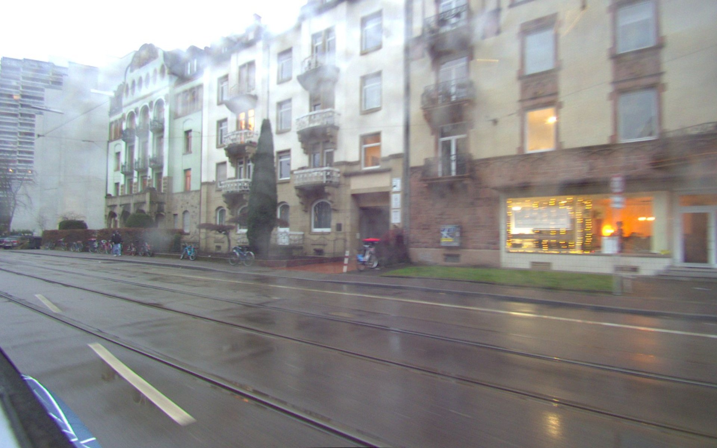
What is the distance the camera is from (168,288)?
34.6ft

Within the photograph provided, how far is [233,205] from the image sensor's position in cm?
2868

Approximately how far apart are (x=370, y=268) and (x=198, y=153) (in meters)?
22.9

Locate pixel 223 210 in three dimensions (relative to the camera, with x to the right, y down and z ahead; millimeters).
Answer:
(-10610, -1006, 30638)

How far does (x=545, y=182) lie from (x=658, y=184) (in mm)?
3816

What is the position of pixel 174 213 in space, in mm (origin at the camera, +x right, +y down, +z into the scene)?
(-16508, -856, 34528)

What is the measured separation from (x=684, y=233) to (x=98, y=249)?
116 feet

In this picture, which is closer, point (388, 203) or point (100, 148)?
point (388, 203)

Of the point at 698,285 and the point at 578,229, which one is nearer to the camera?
the point at 698,285

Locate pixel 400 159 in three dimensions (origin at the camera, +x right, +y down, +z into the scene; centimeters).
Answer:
(261, -334, 2021)

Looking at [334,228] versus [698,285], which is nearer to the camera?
[698,285]

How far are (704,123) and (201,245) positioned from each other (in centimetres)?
3141

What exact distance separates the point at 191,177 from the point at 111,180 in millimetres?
17100

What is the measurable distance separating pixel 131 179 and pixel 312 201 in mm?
26301

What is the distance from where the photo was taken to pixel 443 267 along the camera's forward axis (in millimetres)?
15792

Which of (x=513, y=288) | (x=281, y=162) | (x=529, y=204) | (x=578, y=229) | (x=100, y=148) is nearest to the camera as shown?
(x=513, y=288)

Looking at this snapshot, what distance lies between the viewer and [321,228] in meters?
24.2

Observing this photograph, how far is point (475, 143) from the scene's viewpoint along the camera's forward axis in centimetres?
1802

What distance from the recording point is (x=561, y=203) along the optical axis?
18772 millimetres

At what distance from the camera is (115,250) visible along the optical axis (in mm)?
25688

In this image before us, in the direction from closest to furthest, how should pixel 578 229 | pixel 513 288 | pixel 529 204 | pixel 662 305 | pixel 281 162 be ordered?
1. pixel 662 305
2. pixel 513 288
3. pixel 578 229
4. pixel 529 204
5. pixel 281 162

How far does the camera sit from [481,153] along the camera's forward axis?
17858 mm

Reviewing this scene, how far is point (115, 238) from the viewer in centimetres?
2564
